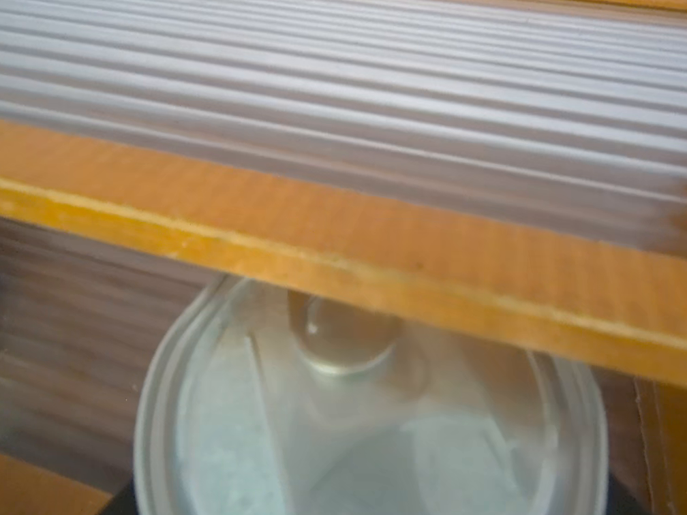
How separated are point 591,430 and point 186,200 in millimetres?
77

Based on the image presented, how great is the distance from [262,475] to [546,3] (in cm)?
14.3

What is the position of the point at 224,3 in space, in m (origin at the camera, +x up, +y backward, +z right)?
(0.068, -0.125, -0.034)

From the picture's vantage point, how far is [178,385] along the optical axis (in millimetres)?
86

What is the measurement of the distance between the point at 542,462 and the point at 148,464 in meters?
0.063

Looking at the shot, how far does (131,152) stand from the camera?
8.3cm

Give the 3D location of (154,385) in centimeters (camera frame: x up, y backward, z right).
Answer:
(-2.1, -8.5, -3.4)

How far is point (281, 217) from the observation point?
74 mm

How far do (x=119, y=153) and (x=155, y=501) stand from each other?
0.054m

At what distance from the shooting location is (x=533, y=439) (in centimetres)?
7.9

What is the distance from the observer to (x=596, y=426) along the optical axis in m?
0.080

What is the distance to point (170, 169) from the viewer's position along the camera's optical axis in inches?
3.17

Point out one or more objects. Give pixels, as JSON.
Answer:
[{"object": "silver can", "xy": [370, 451]}]

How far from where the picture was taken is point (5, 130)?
0.088 meters

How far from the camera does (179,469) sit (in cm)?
7.9
